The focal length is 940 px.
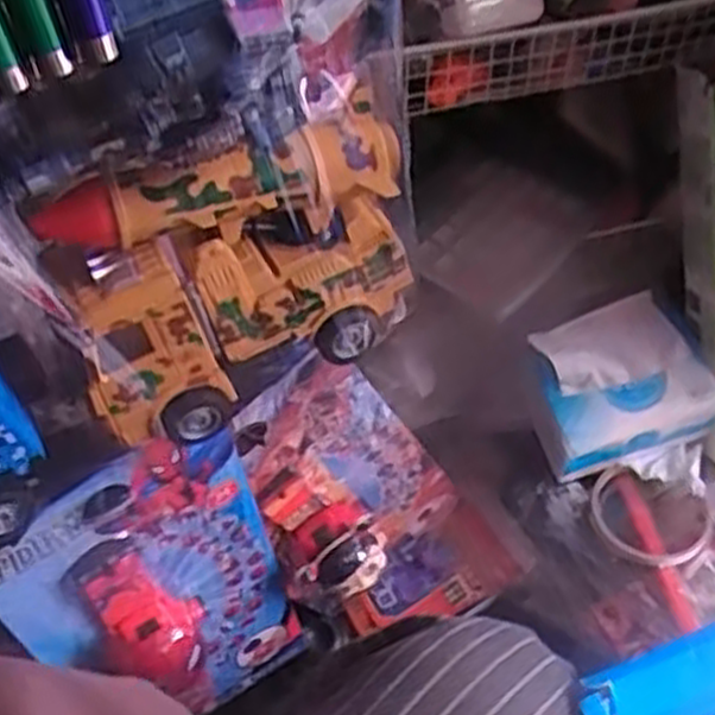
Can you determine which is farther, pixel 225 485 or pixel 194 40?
pixel 225 485

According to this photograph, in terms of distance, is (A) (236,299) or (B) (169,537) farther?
(B) (169,537)

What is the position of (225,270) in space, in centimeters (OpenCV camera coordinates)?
(-5.2, -3.4, 37.9)

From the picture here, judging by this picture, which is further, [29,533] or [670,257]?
[670,257]

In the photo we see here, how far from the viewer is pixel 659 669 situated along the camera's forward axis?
43.5cm

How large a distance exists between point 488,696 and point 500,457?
333mm

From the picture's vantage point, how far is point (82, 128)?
1.007 feet

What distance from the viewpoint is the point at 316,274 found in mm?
400

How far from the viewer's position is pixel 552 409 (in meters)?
0.628

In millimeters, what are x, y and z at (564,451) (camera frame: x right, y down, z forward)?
(138, 63, 621)

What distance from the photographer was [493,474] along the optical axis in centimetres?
74.3

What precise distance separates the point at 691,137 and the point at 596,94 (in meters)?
0.070

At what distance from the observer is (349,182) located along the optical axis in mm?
385

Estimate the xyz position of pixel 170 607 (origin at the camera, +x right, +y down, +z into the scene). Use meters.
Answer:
(-0.102, 0.136, 0.511)

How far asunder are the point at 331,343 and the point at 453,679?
0.533 ft

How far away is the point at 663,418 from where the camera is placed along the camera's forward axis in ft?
2.064

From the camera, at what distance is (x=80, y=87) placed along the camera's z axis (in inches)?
11.40

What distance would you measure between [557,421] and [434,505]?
118mm

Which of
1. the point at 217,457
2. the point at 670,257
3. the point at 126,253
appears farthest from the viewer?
the point at 670,257

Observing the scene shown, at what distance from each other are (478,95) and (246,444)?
0.245 meters

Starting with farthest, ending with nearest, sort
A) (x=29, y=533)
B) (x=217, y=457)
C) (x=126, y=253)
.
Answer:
(x=217, y=457) → (x=29, y=533) → (x=126, y=253)

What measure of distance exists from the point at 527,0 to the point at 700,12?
114 mm

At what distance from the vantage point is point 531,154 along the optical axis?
646 mm
